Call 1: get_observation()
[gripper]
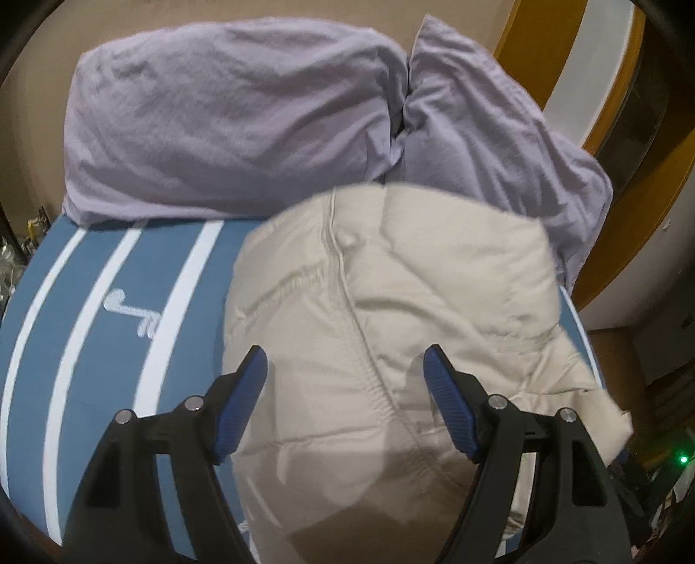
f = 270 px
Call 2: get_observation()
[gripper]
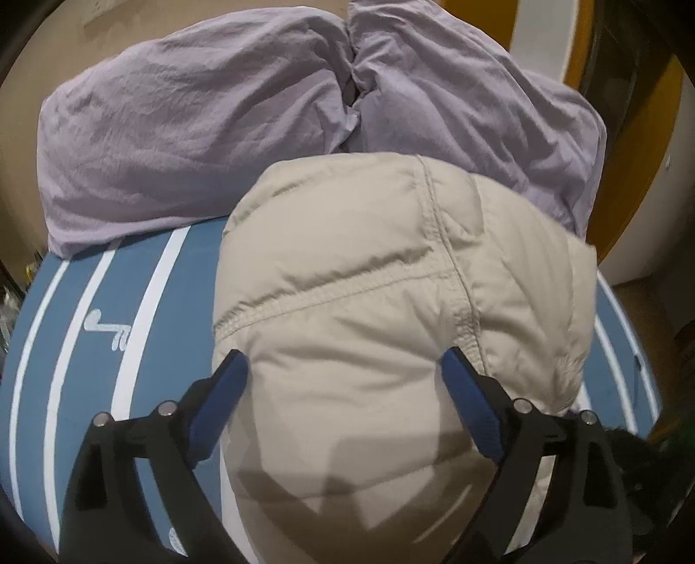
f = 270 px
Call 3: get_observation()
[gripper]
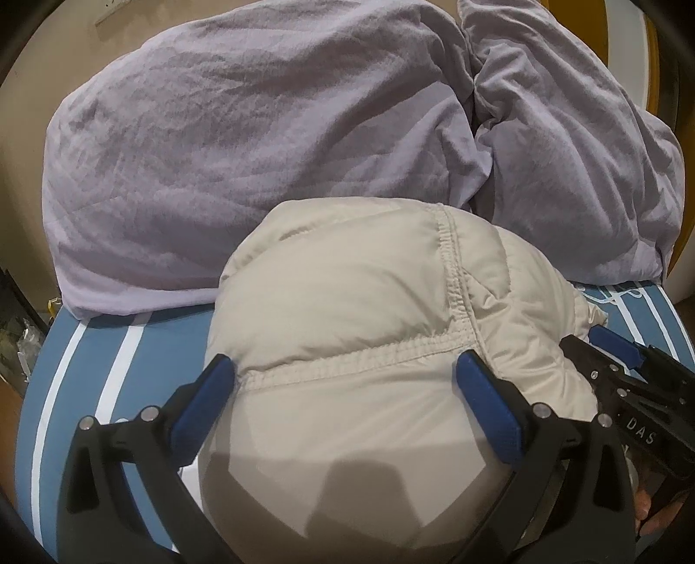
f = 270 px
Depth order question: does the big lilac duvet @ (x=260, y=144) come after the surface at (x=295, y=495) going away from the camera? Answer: Yes.
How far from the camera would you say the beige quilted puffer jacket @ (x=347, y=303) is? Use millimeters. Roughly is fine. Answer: 111
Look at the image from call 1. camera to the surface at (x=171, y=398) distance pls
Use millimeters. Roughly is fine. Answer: 207
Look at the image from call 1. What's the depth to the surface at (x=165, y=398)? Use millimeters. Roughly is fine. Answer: 204
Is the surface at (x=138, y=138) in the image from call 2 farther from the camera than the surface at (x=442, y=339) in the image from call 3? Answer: Yes.
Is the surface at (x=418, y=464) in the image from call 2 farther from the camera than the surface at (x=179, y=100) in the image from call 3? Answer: No.
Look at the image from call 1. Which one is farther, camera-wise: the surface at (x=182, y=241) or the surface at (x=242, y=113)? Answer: surface at (x=182, y=241)
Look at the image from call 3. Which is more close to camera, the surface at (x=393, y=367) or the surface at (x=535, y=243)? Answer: surface at (x=393, y=367)
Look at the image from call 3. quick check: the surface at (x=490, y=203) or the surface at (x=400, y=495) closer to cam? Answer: surface at (x=400, y=495)
